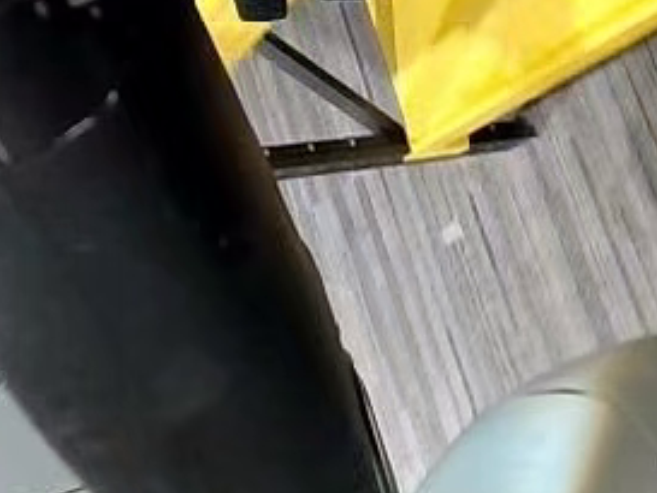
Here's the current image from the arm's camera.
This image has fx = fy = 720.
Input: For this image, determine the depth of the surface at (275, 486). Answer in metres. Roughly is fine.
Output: 0.08 metres.
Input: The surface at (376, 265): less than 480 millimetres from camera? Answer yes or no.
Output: No.
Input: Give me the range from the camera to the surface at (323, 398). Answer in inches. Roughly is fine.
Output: 3 inches.
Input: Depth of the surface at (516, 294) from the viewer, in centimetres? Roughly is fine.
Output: 94 centimetres.
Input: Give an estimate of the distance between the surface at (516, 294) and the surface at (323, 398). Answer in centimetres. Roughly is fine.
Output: 90 centimetres.
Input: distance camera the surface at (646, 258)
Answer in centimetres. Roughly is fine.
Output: 79 centimetres.
